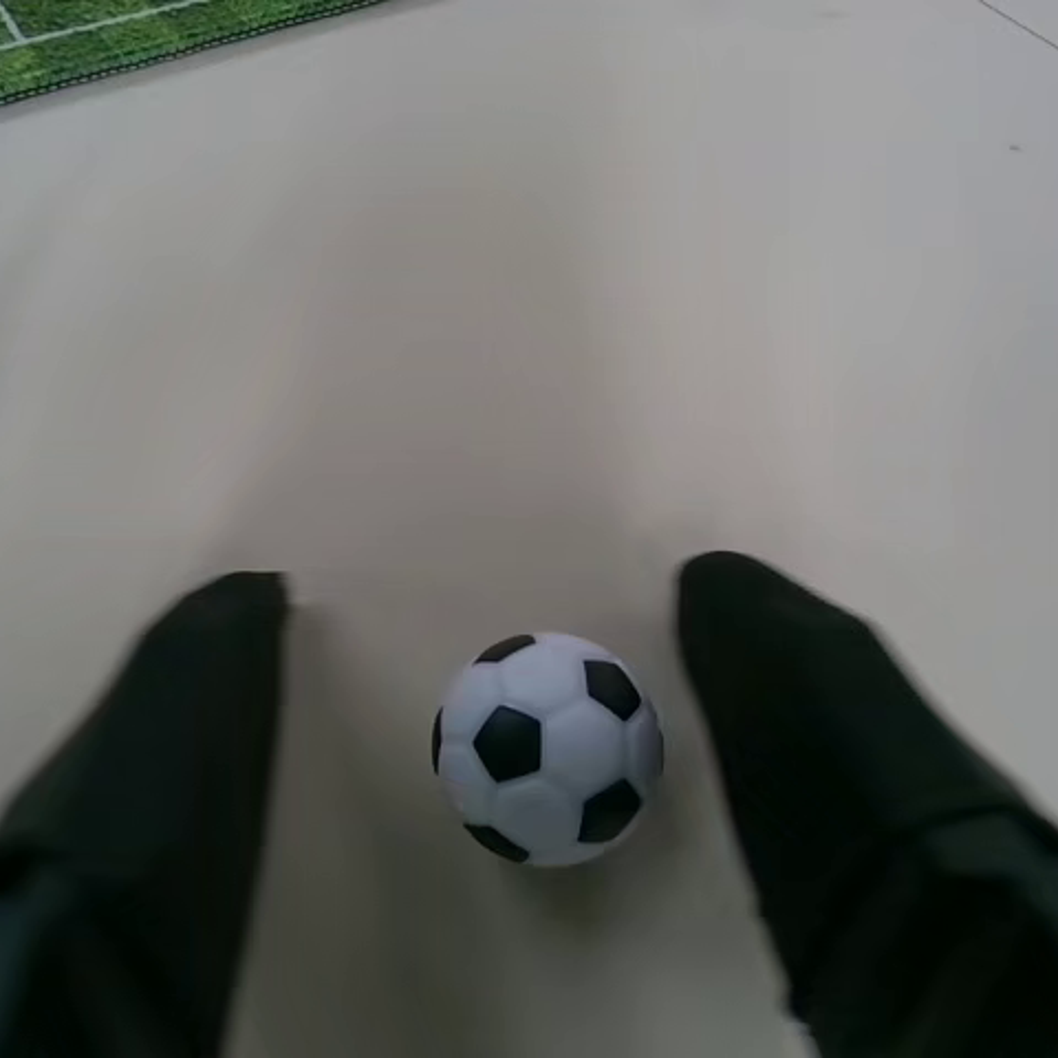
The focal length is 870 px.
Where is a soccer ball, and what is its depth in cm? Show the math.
Position in the image: (547, 746)
Opposite edges: (495, 644), (603, 851)
Span in the image = sqrt((603 - 495)^2 + (851 - 644)^2) = 233 px
Physical span: about 2.3 cm
Distance from the camera = focal length * physical span / span in the image = 870 * 2.3 / 233 = 8.6 cm
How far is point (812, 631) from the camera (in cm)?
7.7
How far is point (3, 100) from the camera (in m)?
0.155
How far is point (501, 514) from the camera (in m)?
0.111
